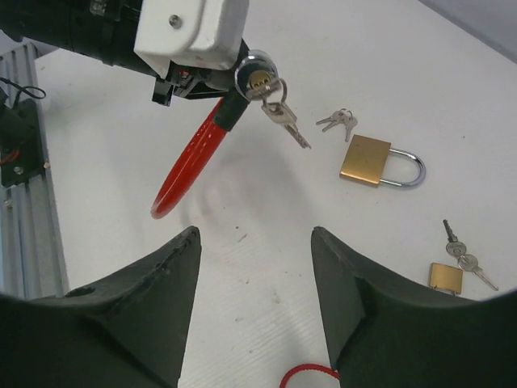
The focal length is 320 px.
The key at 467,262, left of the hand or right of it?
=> Right.
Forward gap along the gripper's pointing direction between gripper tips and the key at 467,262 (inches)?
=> 3.1 inches.
